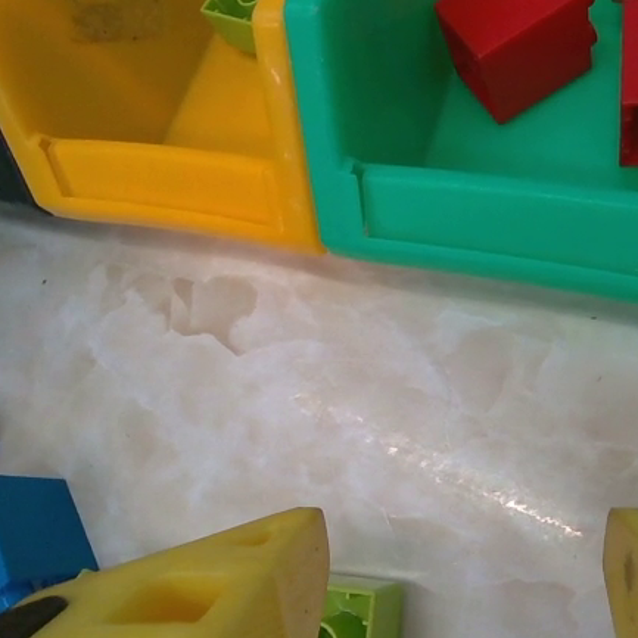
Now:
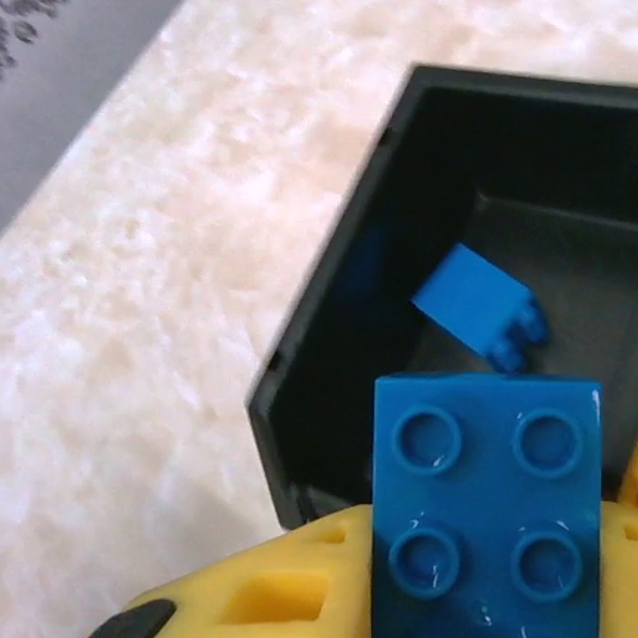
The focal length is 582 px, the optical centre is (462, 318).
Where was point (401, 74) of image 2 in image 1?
out of view
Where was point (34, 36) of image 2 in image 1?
out of view
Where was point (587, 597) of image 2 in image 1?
on the gripper
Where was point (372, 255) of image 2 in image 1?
out of view
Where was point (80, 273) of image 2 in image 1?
out of view
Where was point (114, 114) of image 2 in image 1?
out of view
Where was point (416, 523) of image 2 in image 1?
moved
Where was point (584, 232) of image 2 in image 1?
out of view
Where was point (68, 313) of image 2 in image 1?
out of view
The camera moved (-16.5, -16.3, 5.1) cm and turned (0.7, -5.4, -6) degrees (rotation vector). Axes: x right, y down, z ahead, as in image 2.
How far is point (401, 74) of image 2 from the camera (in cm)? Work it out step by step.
In image 1: out of view, so can't triangulate
Depth by eye ≈ 33.3 cm
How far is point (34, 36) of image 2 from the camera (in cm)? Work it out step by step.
In image 1: out of view, so can't triangulate
Depth by eye ≈ 40.7 cm
